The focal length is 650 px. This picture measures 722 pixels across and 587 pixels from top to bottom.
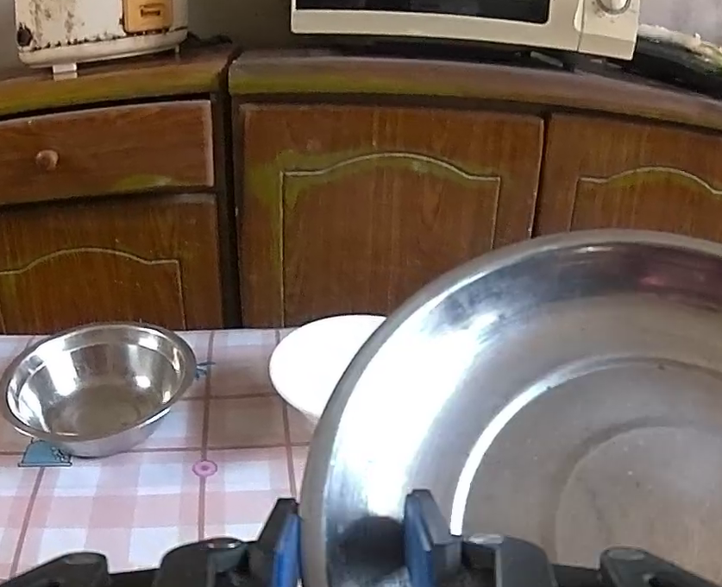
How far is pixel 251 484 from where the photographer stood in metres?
0.465

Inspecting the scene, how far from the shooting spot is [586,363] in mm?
202

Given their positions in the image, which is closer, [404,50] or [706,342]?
[706,342]

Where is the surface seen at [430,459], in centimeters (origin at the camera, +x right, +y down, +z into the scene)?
(2.0, 4.7, 17.8)

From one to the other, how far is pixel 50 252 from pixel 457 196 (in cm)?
53.0

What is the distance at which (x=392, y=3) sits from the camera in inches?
30.00

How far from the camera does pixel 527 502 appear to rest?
17.1 centimetres

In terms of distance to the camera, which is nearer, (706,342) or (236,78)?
(706,342)

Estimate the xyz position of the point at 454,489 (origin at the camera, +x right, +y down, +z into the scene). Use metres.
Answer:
(0.027, 0.055, 0.175)

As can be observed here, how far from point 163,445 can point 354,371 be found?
376 millimetres

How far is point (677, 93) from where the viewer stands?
0.767m

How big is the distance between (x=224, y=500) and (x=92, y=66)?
2.228 feet

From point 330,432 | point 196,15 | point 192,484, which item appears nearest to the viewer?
point 330,432

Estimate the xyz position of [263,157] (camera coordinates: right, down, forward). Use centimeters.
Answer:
(-11.6, -16.4, 75.5)

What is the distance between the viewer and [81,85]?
2.257 ft

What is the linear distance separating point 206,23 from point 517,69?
64.2cm

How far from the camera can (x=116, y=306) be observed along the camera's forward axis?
82.1 centimetres

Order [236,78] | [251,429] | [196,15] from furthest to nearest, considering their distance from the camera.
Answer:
[196,15]
[236,78]
[251,429]

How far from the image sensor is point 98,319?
32.50 inches

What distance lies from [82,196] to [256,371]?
0.333 m

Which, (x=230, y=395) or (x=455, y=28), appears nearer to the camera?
(x=230, y=395)

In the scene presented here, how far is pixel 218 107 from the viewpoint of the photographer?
0.717 metres

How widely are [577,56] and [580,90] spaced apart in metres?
0.156
